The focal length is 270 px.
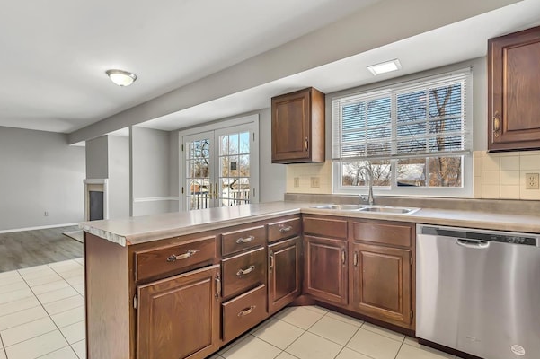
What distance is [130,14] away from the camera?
203 centimetres

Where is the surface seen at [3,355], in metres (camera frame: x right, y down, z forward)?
(-1.80, 1.19, 1.79)

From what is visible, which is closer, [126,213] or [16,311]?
[16,311]

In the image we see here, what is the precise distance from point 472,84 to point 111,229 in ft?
9.17

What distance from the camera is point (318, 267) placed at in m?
2.38

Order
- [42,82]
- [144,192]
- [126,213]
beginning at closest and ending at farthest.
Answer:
[42,82] → [144,192] → [126,213]

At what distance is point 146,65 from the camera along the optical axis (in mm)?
2868

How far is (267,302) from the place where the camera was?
211 centimetres

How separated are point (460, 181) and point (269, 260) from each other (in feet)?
5.67

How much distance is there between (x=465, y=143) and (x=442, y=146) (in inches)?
6.4

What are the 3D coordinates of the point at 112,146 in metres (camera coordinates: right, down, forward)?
(-3.16, -0.65, 5.42)

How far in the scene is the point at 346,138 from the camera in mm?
2934

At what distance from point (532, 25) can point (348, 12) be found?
1134mm

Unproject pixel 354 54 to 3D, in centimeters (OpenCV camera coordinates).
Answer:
(63, -93, 206)

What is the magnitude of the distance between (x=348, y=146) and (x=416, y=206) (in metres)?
0.89

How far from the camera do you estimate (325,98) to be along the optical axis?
3.00 meters

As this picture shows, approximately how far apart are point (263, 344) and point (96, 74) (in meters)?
3.27

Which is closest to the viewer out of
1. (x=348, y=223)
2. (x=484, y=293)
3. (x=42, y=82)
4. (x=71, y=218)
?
(x=484, y=293)

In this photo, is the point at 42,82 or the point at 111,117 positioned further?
the point at 111,117

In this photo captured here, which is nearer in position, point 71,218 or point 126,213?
point 126,213

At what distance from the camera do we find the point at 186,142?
189 inches

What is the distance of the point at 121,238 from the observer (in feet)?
4.21

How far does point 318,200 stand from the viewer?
3.07 metres
